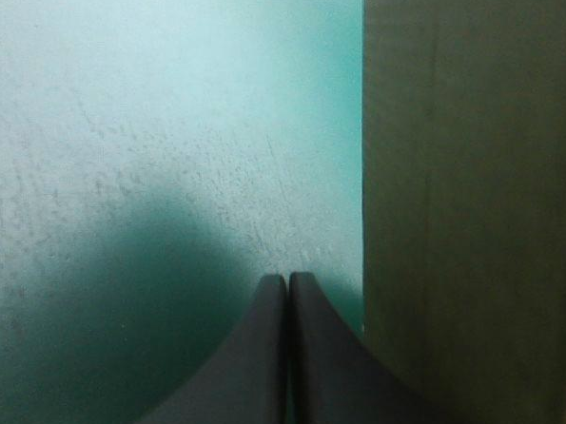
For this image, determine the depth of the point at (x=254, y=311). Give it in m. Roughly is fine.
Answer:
0.10 m
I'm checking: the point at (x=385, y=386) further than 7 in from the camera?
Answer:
no
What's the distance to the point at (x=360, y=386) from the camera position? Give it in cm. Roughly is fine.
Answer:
7 cm
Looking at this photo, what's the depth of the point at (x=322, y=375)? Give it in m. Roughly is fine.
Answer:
0.07 m
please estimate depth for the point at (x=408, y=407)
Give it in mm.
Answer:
65 mm
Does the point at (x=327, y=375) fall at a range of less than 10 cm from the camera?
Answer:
yes
